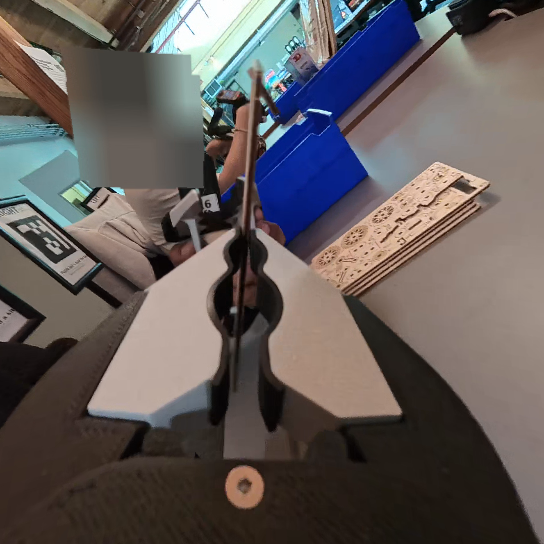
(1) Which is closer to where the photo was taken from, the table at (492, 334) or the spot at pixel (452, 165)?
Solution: the table at (492, 334)
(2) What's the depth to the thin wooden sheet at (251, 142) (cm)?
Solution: ~12.9 cm
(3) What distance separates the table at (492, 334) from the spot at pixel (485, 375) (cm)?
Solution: ~2.6 cm
